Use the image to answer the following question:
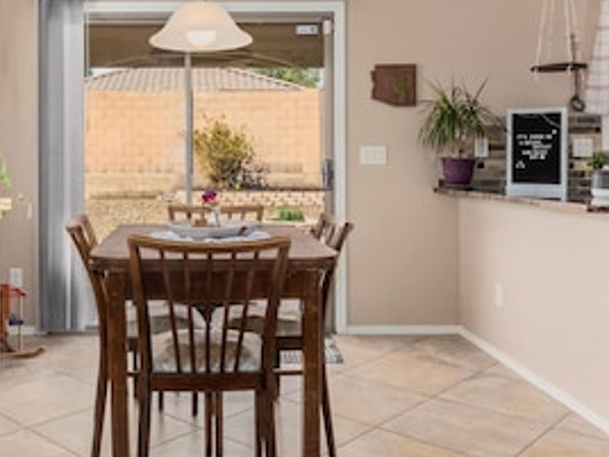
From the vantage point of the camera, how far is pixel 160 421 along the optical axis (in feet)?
9.47

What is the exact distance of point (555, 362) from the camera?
343 cm

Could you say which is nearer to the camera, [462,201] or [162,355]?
[162,355]

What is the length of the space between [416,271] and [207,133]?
1.57m

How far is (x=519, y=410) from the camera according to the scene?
3.25m

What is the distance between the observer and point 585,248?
313cm

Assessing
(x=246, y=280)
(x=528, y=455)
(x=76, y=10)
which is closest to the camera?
(x=246, y=280)

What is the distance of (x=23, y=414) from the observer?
113 inches

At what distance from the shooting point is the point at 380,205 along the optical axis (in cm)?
435

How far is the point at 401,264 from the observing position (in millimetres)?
4413

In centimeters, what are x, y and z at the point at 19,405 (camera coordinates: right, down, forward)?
(-127, 79, 298)

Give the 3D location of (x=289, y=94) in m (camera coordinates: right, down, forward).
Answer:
(-0.11, -0.87, 4.41)

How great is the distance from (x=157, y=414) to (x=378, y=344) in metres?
1.64

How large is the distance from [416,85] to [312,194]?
930 millimetres

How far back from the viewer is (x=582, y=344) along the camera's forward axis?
10.5ft

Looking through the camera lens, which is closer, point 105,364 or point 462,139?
point 105,364

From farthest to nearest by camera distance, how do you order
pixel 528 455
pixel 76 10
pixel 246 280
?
pixel 76 10
pixel 528 455
pixel 246 280

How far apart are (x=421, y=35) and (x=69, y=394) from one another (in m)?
2.89

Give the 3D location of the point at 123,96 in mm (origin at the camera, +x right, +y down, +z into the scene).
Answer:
(-1174, -854, 4255)

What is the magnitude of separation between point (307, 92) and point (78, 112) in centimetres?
146

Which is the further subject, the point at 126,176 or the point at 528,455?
the point at 126,176

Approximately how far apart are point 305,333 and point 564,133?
2.07 m

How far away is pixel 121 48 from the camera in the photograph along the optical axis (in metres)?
4.20
